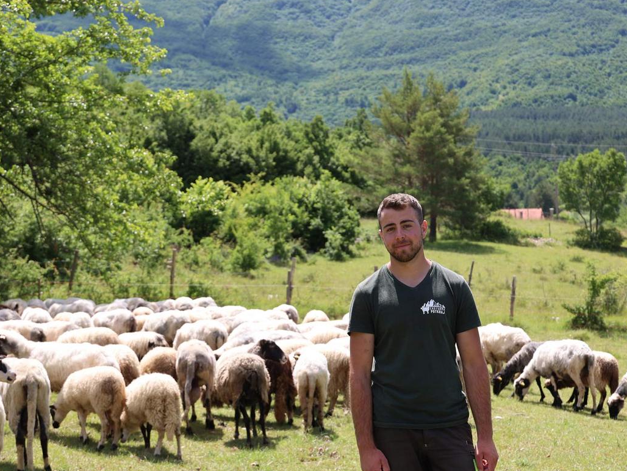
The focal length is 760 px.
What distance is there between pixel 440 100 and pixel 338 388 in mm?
43964

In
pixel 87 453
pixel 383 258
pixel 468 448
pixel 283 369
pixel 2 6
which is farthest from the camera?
pixel 383 258

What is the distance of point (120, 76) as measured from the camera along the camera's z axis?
22.2 meters

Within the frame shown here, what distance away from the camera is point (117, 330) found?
1608 centimetres

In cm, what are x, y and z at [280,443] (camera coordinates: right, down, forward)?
(-46, 288, 1049)

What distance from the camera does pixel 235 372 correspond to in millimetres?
10535

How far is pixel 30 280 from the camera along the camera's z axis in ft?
74.4

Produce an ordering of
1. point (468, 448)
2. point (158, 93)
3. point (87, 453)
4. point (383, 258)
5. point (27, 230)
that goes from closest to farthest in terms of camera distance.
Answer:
point (468, 448) < point (87, 453) < point (158, 93) < point (27, 230) < point (383, 258)

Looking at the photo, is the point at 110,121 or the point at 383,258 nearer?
the point at 110,121

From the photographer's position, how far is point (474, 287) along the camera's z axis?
28.8 meters

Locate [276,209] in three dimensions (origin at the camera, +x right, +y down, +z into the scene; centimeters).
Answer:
(-174, -121, 3591)

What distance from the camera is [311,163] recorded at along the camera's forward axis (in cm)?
5206

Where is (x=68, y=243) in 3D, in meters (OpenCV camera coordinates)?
(-8.26, 0.27, 25.85)

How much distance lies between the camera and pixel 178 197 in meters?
20.7

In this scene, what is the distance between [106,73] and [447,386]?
70.5m

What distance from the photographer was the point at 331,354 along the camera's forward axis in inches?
487

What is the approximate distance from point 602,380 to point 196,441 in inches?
298

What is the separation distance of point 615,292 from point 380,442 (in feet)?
69.6

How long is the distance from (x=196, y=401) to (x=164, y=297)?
12.0m

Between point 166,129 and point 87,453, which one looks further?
point 166,129

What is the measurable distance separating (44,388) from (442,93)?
4859cm

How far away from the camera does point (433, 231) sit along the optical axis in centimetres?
5111

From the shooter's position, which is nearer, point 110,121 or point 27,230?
point 110,121
